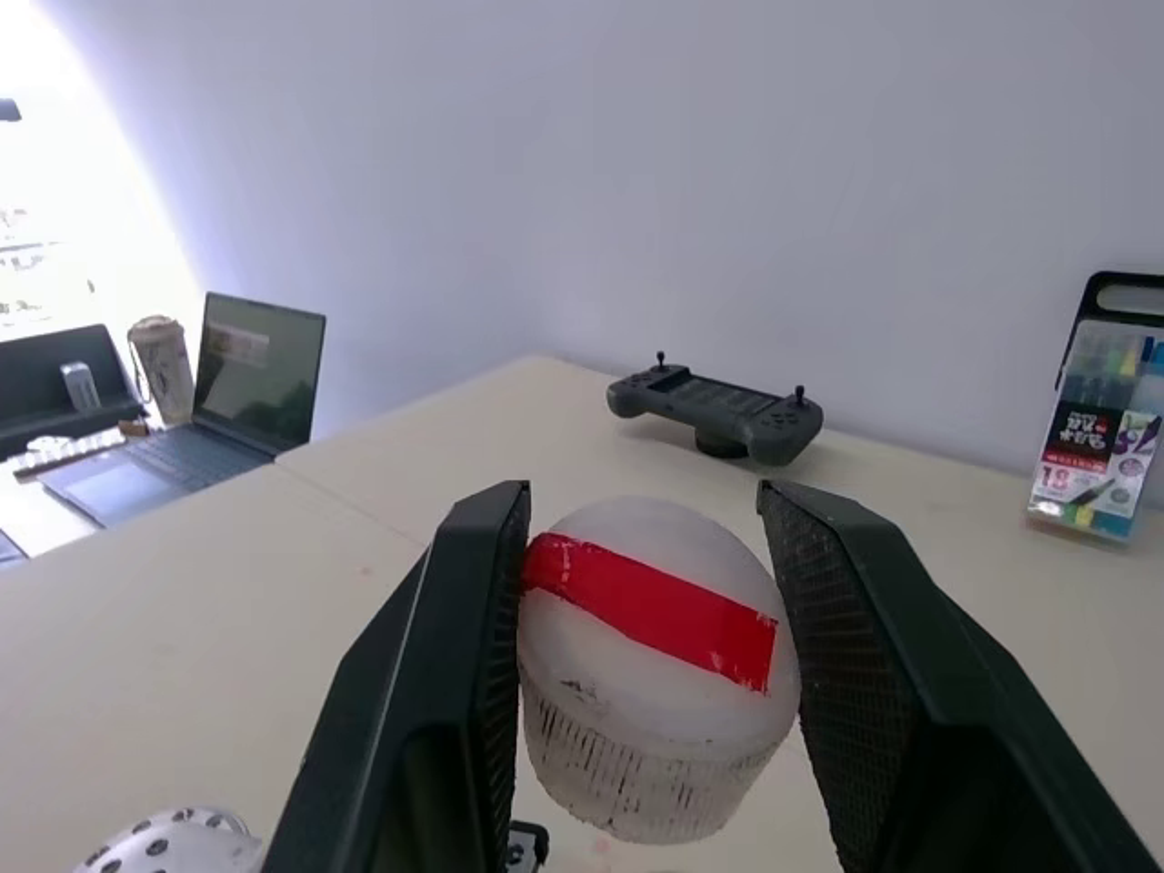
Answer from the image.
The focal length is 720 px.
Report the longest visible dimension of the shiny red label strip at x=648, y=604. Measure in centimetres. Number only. 3.0
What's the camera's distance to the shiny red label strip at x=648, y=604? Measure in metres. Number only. 0.080
